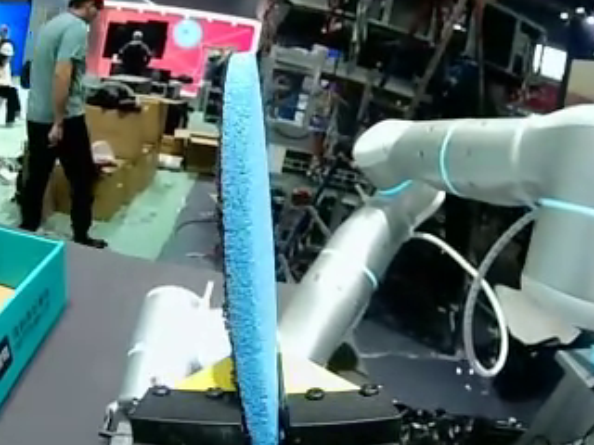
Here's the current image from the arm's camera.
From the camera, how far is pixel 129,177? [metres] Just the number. 2.95
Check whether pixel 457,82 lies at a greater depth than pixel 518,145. Yep
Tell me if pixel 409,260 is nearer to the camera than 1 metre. Nope
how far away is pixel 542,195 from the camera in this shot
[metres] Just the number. 0.29
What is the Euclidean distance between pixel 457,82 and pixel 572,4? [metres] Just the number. 6.35
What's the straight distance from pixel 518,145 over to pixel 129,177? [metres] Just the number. 3.07
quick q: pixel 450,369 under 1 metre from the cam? Nope
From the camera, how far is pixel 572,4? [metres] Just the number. 4.99
